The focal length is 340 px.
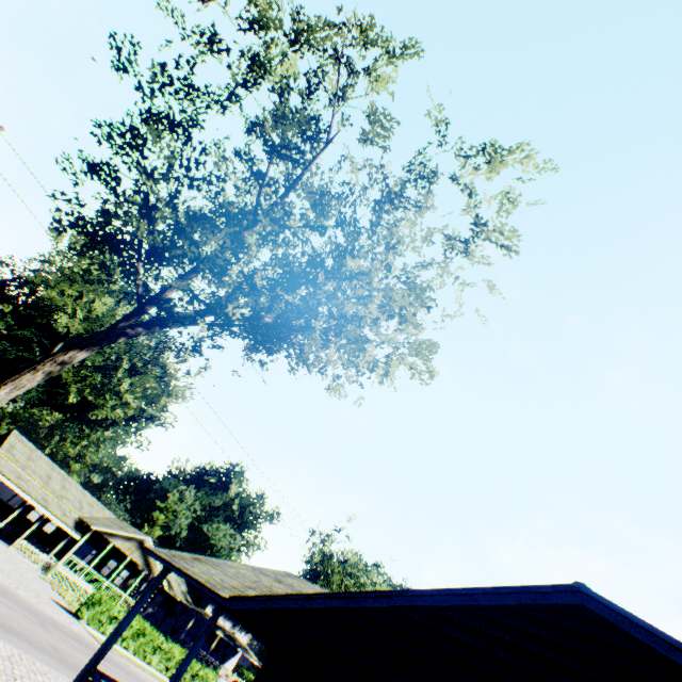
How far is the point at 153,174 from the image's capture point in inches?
322

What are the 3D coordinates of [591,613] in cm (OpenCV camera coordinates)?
(366, 397, 497)

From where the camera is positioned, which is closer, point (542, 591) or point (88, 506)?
point (542, 591)

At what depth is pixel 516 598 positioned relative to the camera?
16.8 ft

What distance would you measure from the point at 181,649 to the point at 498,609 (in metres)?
36.3

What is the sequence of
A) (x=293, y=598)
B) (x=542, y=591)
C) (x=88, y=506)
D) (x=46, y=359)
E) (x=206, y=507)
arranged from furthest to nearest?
1. (x=206, y=507)
2. (x=88, y=506)
3. (x=46, y=359)
4. (x=293, y=598)
5. (x=542, y=591)

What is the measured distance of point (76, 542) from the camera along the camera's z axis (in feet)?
115

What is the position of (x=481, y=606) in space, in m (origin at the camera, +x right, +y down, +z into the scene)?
(2.17, 4.12, 5.29)

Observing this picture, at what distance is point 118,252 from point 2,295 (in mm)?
63022

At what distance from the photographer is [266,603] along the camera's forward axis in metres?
6.88

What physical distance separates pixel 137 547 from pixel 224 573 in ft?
116

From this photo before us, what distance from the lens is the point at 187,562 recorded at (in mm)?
9602

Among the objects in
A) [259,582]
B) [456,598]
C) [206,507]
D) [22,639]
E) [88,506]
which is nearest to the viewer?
[456,598]

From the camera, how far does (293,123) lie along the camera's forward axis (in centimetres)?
959

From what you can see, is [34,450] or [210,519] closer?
[34,450]

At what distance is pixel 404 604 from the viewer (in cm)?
573

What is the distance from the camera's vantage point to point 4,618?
15.0 metres

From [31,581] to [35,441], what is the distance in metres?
72.9

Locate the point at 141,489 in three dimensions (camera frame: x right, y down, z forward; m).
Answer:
(-40.94, 30.46, 69.88)

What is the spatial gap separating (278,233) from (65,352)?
247 inches

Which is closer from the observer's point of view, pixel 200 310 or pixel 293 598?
pixel 293 598

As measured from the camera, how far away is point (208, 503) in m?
76.8

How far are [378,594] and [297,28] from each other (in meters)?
13.3
